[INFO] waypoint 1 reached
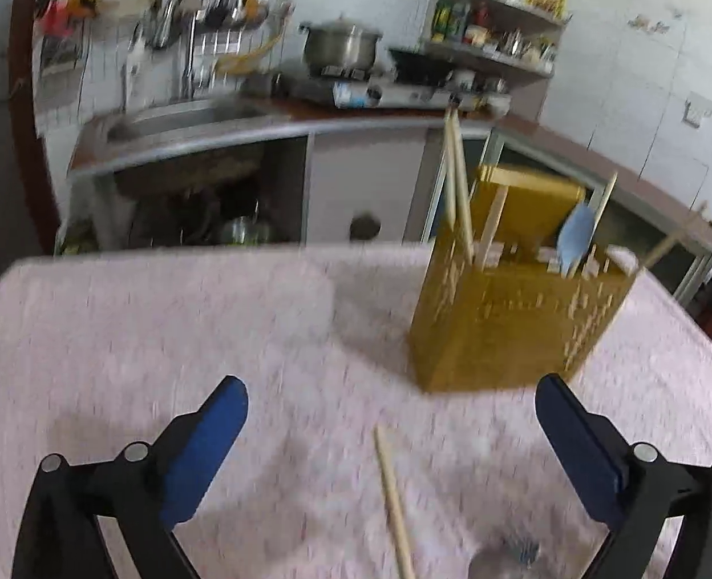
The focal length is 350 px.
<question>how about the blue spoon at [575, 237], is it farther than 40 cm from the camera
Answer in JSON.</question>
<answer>{"value": false}</answer>
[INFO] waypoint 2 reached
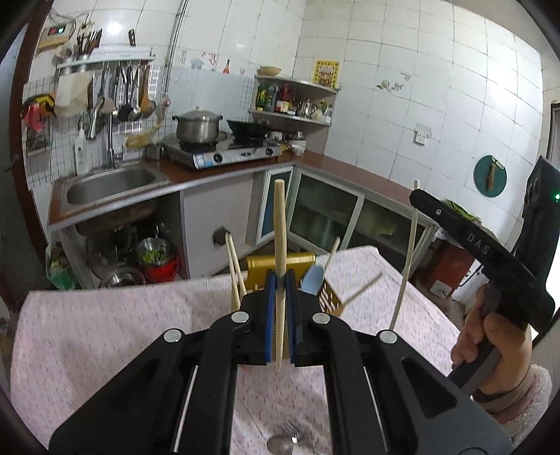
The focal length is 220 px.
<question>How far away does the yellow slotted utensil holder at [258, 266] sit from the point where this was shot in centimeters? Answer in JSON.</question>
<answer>{"value_cm": 29.5}</answer>
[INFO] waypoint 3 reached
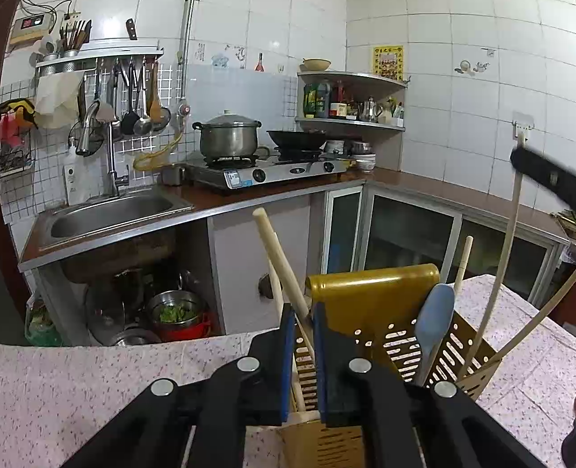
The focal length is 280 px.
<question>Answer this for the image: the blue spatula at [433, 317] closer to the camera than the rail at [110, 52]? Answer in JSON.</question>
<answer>{"value": true}</answer>
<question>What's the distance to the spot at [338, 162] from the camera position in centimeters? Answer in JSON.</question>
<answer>{"value_cm": 135.6}</answer>
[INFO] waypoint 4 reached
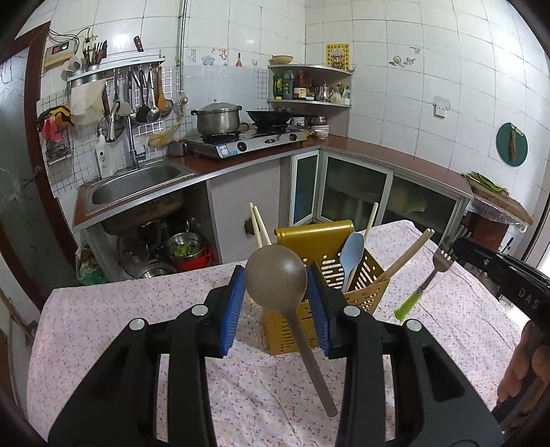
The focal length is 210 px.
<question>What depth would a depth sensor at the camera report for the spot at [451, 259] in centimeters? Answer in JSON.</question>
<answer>{"value_cm": 13.4}</answer>
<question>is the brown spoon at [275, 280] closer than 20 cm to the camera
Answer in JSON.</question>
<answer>{"value": true}</answer>
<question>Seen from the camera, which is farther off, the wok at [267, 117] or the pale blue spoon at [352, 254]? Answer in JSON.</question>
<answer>{"value": "wok"}</answer>
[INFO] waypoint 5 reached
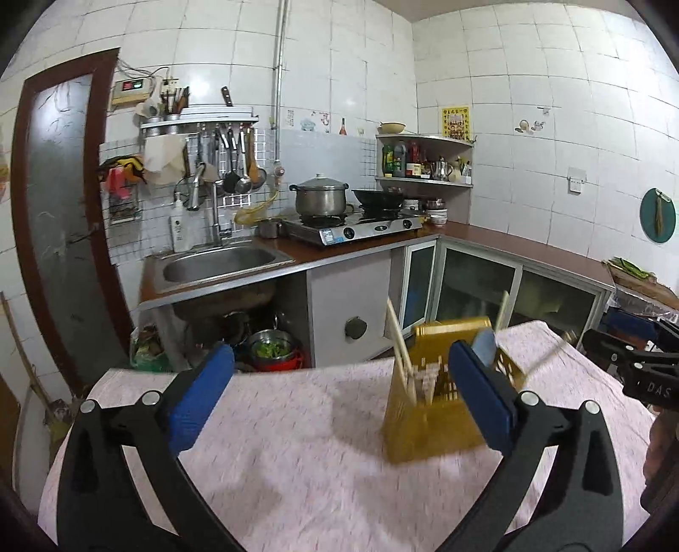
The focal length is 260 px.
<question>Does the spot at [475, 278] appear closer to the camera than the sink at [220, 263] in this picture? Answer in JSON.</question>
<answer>{"value": false}</answer>
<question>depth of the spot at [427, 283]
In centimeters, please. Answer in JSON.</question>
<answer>{"value_cm": 158.0}</answer>
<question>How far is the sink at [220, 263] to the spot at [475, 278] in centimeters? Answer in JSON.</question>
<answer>{"value_cm": 134.0}</answer>
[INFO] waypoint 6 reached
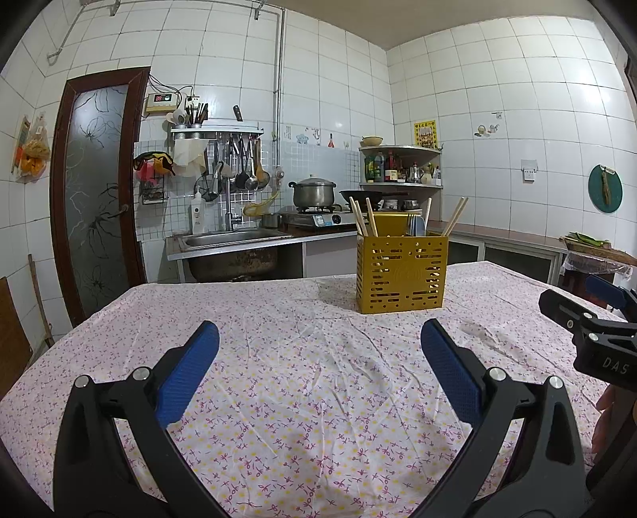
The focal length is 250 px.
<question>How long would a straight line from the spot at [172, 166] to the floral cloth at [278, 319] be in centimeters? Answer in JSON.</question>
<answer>{"value_cm": 115.7}</answer>
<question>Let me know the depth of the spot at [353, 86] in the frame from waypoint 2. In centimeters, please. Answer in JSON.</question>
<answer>{"value_cm": 156.9}</answer>
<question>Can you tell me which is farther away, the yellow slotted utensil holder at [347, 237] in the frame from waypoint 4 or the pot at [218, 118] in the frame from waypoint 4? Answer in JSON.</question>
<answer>{"value": "pot"}</answer>
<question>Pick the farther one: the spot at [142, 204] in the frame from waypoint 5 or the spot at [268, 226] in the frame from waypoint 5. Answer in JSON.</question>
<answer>{"value": "spot at [268, 226] in the frame from waypoint 5"}</answer>
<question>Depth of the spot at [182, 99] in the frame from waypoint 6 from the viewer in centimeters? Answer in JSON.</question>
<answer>{"value_cm": 112.3}</answer>
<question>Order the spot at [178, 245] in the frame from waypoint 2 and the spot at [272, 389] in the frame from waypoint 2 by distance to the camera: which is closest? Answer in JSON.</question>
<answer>{"value": "spot at [272, 389] in the frame from waypoint 2"}</answer>
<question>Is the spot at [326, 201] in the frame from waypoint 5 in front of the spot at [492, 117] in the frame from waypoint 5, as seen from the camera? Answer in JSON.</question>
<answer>{"value": true}</answer>
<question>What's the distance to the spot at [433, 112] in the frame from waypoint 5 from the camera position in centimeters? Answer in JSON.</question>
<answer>{"value_cm": 182.9}</answer>
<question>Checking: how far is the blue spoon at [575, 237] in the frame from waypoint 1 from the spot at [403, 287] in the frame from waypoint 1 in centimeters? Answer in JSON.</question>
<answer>{"value_cm": 18.4}</answer>
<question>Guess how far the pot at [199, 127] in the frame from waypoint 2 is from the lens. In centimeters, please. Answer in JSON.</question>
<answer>{"value_cm": 100.2}</answer>
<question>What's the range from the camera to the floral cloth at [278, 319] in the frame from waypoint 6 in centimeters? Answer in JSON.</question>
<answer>{"value_cm": 37.8}</answer>
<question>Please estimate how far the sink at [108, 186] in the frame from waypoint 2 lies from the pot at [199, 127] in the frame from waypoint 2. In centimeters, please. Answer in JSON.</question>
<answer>{"value_cm": 55.4}</answer>
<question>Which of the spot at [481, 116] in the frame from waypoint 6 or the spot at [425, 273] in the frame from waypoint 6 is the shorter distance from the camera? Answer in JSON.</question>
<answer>{"value": "spot at [425, 273] in the frame from waypoint 6"}</answer>
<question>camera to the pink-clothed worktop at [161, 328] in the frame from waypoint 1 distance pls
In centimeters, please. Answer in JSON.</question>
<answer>{"value_cm": 28.7}</answer>
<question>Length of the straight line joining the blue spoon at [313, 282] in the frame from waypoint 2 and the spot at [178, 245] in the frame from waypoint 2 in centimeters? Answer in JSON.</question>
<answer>{"value_cm": 96.5}</answer>
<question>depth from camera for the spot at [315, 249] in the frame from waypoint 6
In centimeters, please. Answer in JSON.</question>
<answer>{"value_cm": 125.7}</answer>
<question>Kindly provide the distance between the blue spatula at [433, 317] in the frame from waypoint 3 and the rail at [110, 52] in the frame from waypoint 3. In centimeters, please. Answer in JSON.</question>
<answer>{"value_cm": 132.1}</answer>
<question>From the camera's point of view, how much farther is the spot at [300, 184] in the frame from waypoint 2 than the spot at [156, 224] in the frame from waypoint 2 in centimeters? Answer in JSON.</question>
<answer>{"value_cm": 41.7}</answer>
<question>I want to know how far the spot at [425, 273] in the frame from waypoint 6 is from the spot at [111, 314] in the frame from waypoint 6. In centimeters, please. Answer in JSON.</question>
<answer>{"value_cm": 58.2}</answer>
